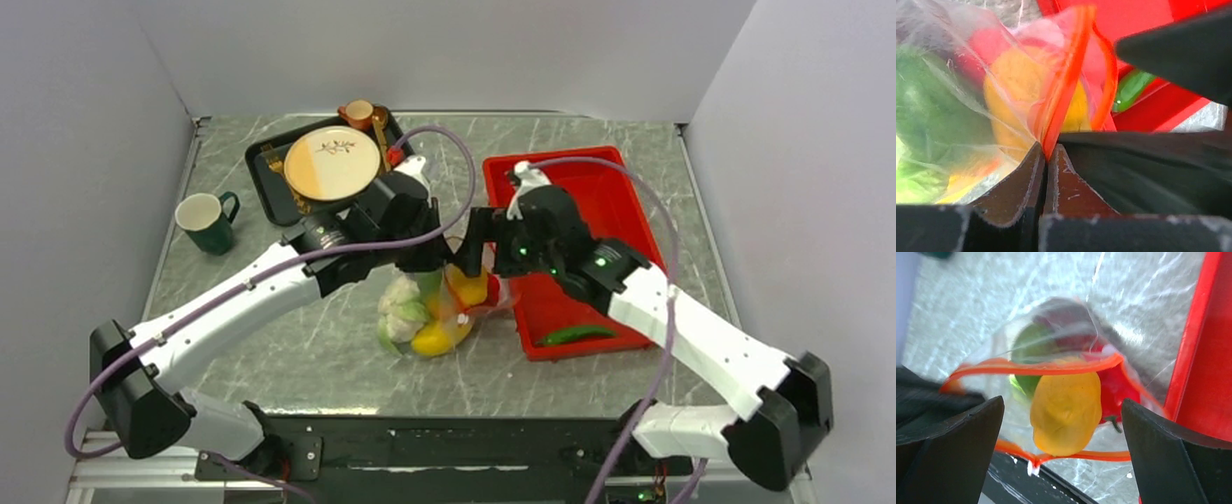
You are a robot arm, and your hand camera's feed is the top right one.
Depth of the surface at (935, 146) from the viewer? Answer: 22.5 centimeters
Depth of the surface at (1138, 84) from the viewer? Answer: 41.2 centimeters
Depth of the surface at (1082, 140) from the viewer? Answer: 13.9 centimeters
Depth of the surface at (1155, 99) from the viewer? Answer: 43.4 centimeters
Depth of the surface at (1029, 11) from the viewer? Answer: 36.7 centimeters
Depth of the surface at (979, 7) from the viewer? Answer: 33.6 centimeters
